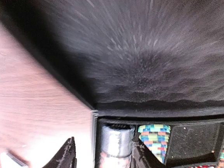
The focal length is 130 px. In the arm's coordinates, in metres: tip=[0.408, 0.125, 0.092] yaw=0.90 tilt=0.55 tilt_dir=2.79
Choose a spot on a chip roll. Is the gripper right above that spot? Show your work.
Chip roll: at (118, 142)
Going straight down, the gripper lands at: (110, 128)
Offset right in the image ≈ 0.009 m
Offset up in the image ≈ -0.016 m
Image right, in the arm's axes = (cos(yaw), sin(yaw)) = (cos(0.90), sin(0.90)) = (0.622, 0.783)
Image up, in the arm's axes = (-sin(yaw), cos(yaw)) = (-0.783, 0.622)
Move = offset right × image right + offset up × image up = 0.009 × (0.622, 0.783) + (-0.016) × (-0.783, 0.622) = (0.018, -0.003) m
Target = tip + move = (0.408, 0.125) + (0.018, -0.003) = (0.426, 0.122) m
Distance to move = √(0.018² + (-0.003)²) = 0.018 m
Lined up (within 0.02 m)? 0.018 < 0.02, so yes
